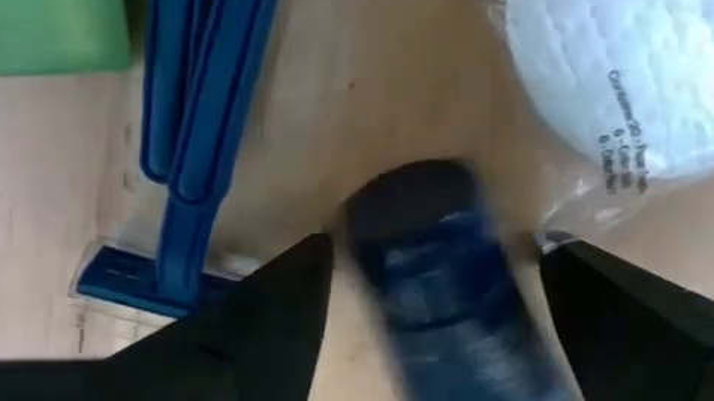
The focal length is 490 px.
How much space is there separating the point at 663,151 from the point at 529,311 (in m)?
0.043

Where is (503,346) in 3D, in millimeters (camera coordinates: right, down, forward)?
(28, 28, 94)

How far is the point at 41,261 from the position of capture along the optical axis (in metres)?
0.113

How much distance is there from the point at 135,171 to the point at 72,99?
18 mm

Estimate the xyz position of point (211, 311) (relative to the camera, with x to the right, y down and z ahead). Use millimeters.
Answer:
(-21, 16, 73)

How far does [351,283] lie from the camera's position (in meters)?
0.111

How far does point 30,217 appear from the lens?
0.361ft

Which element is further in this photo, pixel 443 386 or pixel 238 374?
pixel 443 386

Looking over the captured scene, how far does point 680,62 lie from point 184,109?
0.085 metres

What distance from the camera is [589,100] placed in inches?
2.90

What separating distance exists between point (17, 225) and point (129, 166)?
29 millimetres

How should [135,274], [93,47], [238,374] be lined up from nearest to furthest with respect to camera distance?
[238,374]
[93,47]
[135,274]

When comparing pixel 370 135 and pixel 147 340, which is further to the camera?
pixel 370 135

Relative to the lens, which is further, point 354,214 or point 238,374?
point 354,214

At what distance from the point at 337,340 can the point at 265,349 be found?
4.6cm

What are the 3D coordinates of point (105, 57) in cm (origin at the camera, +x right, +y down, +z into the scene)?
(-4.5, -2.6, 9.1)

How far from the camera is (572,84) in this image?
0.074 metres

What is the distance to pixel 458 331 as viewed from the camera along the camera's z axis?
9.2 centimetres

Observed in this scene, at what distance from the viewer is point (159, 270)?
0.106m

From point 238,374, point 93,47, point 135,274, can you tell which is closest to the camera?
point 238,374

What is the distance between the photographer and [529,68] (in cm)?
7.7

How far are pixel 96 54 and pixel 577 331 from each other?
104 millimetres

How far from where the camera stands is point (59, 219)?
0.110 meters
